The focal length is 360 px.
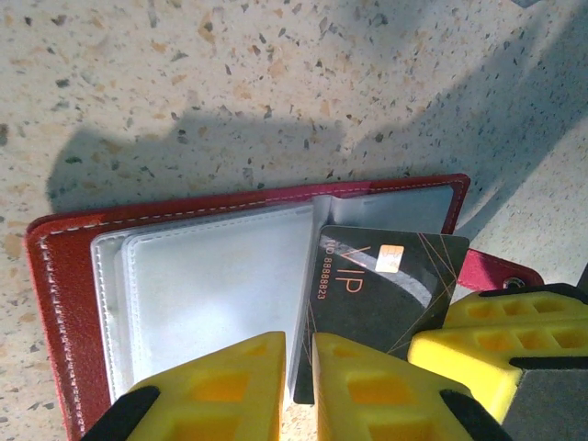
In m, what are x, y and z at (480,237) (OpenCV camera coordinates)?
(0.106, 0.010, 0.202)

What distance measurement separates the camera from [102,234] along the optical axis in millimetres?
82

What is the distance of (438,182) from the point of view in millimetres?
151

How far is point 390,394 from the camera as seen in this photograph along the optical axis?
0.227ft

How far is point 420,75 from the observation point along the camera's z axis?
12.4cm

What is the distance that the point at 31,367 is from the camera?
0.092 meters

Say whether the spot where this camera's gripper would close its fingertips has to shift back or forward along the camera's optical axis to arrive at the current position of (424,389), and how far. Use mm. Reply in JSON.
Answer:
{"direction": "back", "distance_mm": 30}

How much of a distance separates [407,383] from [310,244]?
6.2cm

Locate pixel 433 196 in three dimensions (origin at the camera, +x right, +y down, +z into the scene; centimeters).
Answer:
(5.8, -1.0, 15.0)

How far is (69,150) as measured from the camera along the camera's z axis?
0.251ft

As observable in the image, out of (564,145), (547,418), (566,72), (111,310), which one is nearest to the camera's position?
(111,310)

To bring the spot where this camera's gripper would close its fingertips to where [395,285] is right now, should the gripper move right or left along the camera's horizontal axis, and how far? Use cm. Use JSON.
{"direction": "right", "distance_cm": 3.5}

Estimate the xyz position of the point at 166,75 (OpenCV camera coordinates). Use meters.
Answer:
(-0.029, -0.033, 0.081)

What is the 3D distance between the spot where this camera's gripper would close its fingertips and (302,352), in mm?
47

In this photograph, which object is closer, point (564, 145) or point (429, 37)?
point (429, 37)

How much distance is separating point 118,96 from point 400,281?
0.105 meters

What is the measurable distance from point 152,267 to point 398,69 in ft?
0.318

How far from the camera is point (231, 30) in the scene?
0.276ft

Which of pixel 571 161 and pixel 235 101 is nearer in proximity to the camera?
pixel 235 101

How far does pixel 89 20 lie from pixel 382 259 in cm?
10.4

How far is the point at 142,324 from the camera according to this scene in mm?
95

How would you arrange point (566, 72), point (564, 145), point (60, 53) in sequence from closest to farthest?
point (60, 53) < point (566, 72) < point (564, 145)

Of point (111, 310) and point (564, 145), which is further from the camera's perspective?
point (564, 145)

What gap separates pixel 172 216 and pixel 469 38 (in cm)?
12.1

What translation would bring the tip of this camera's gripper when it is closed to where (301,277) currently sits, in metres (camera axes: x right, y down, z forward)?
(0.001, -0.014, 0.031)

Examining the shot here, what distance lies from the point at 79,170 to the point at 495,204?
0.197 m

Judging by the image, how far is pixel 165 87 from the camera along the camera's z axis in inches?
3.21
